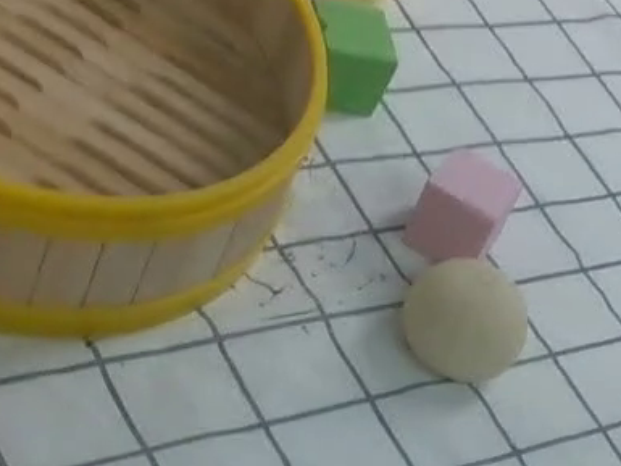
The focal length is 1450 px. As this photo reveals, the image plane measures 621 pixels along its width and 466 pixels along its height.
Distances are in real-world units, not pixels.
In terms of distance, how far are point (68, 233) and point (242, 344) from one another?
3.67 inches

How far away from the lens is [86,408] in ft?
1.663

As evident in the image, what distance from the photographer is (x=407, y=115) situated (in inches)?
27.01

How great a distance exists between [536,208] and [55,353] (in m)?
0.253

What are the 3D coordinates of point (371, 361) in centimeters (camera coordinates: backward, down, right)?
(-56.9, 5.0, 2.4)

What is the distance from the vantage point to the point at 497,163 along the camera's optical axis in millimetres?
686

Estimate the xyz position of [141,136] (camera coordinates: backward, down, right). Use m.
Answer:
(-0.566, -0.036, -0.064)

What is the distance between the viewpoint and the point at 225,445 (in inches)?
20.31

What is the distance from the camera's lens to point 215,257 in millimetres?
539

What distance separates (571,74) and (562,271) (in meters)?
0.149

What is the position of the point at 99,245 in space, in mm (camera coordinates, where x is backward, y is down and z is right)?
(-497, 5, -70)

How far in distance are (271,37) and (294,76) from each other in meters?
0.031

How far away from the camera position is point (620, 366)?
0.618 metres

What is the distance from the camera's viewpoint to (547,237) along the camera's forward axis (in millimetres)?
661

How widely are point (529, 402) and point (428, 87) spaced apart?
0.186 metres

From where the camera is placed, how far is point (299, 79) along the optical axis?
585mm

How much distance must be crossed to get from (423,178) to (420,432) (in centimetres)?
14.8

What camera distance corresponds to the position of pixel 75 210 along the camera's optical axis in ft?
1.573
